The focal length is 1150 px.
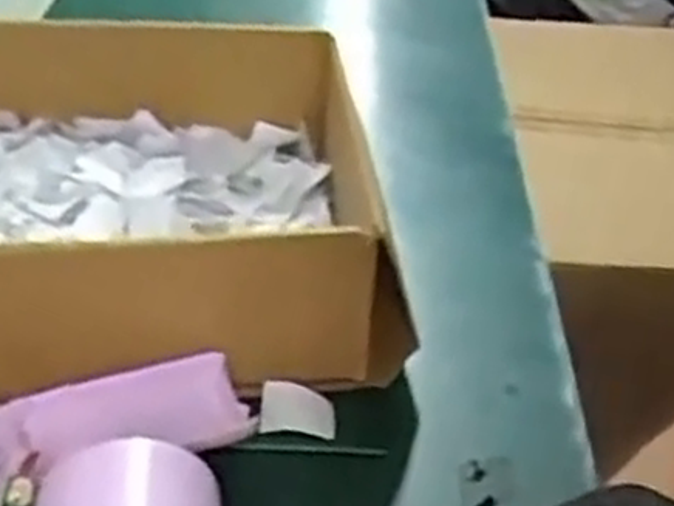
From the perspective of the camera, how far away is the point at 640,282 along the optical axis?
0.668m

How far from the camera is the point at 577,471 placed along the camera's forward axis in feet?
1.420

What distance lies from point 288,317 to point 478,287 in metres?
0.122

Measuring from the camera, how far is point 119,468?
14.18 inches

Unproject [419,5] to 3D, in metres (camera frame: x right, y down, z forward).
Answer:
(0.058, -0.172, 0.790)

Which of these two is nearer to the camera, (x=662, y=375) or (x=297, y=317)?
(x=297, y=317)

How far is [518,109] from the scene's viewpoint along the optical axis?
85.2 centimetres

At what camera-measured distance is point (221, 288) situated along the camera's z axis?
1.411 ft

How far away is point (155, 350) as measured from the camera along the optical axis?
17.45 inches

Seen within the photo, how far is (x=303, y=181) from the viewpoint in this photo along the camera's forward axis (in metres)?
0.553

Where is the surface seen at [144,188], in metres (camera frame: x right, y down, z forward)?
(-0.086, -0.030, 0.537)

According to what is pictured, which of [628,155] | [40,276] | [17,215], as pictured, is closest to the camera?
[40,276]

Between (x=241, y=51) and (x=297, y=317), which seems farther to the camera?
(x=241, y=51)

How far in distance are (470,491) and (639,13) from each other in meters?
0.967

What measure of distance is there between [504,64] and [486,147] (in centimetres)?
28.3

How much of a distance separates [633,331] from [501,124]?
0.142m

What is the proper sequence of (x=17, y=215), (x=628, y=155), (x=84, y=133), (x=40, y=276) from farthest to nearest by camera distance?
(x=628, y=155) > (x=84, y=133) > (x=17, y=215) > (x=40, y=276)

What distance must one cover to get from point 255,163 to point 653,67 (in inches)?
17.83

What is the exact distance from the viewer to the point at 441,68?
2.367 feet

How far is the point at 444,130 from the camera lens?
65.5 cm

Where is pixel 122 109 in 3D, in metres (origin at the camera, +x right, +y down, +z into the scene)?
(-0.107, -0.074, 0.600)

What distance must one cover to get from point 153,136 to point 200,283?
165mm

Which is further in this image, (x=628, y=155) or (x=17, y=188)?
(x=628, y=155)
